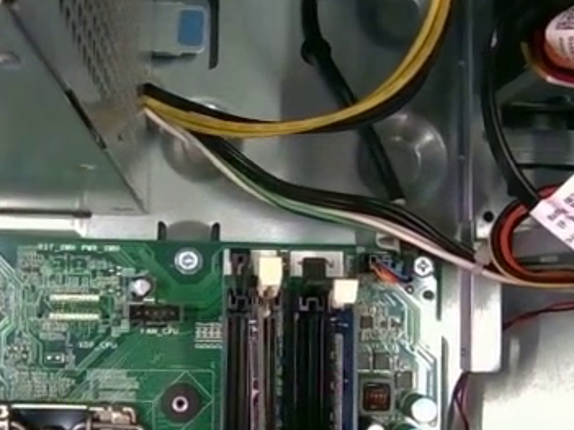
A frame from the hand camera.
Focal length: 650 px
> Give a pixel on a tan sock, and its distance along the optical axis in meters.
tan sock not found
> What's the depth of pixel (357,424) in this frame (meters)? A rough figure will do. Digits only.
0.19
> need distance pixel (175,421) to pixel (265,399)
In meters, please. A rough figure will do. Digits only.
0.03
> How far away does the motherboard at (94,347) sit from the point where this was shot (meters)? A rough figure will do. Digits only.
0.19
